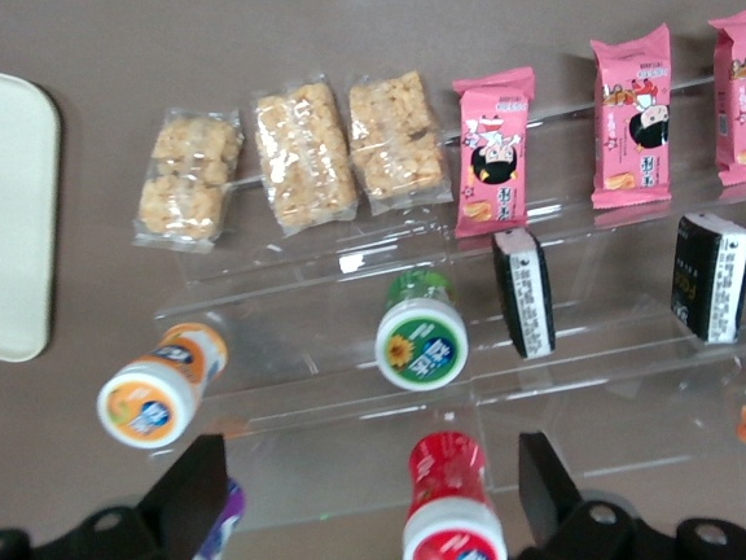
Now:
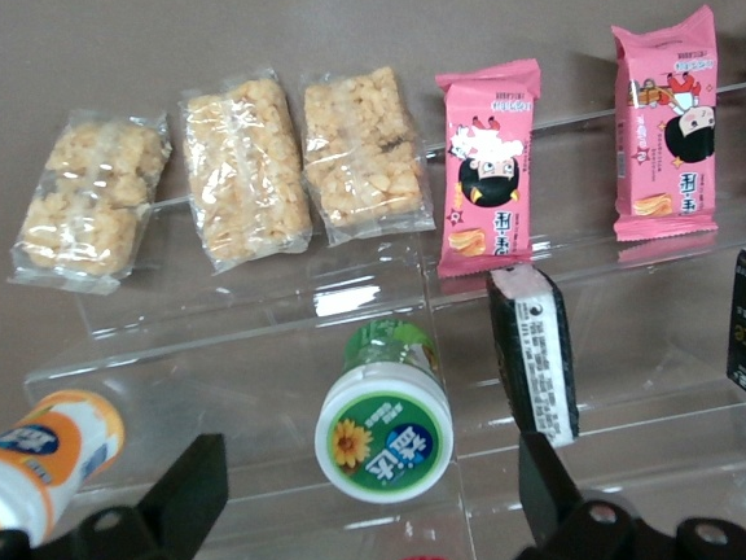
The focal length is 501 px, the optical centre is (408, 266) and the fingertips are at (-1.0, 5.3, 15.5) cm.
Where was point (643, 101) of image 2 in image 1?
[612, 102]
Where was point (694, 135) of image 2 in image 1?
[652, 127]
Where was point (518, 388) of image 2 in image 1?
[512, 317]
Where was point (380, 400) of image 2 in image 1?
[419, 322]
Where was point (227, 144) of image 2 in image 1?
[290, 136]
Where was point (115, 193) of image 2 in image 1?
[206, 176]
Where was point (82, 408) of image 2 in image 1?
[200, 335]
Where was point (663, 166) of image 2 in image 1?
[628, 151]
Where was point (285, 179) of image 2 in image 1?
[337, 163]
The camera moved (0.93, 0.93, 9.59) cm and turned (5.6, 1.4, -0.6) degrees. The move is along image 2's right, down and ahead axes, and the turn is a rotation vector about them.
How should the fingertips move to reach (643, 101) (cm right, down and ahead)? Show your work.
Same point in image 1: (612, 102)
Lens distortion: small
With the camera's turn undone = (612, 102) rotated by (-5.6, -1.4, 0.6) degrees = (594, 158)
Shift in y = 158 - 101 = 57 px
Pixels from centre = 158 - 266 = -108 px
Depth = (focal length * move down - pixels from centre * move ahead) / shift = (501 * 0.93 - (-108) * 9.59) / 57 = (465.93 - (-1035.72)) / 57 = 1501.65 / 57 = 26.3 cm
Right of the camera = (x - centre x) * depth / focal length = (643 - 408) * 26.3 / 501 = 12.3 cm
Down from the camera = (y - centre y) * depth / focal length = (101 - 266) * 26.3 / 501 = -8.7 cm
Offset = (right, down, depth) - fingertips = (12.3, -8.7, 26.3) - (-1.0, 5.3, 15.5) = (13.3, -14.0, 10.8) cm
Between the fingers? no
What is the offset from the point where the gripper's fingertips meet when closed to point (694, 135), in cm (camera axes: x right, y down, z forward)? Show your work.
Same point in image 1: (652, 127)
Lens distortion: small
With the camera's turn undone = (652, 127) rotated by (-5.6, -1.4, 0.6) degrees = (633, 182)
Shift in x = 633 - 694 = -61 px
Pixels from centre = 633 - 408 = 225 px
Depth = (focal length * move right - pixels from centre * move ahead) / shift = (501 * 0.93 - 225 * 9.59) / (-61) = (465.93 - 2157.75) / (-61) = -1691.82 / (-61) = 27.7 cm
Right of the camera ≈ 16.0 cm
Down from the camera ≈ -7.3 cm
Offset = (right, down, depth) - fingertips = (16.0, -7.3, 27.7) - (-1.0, 5.3, 15.5) = (17.0, -12.6, 12.2) cm
Between the fingers? no
